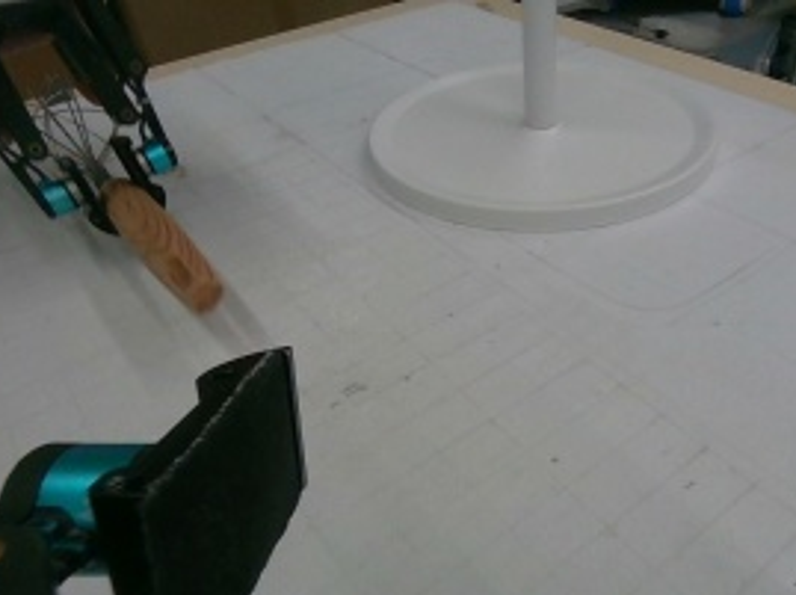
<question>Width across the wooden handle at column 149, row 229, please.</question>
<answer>Around 0.8 in.</answer>
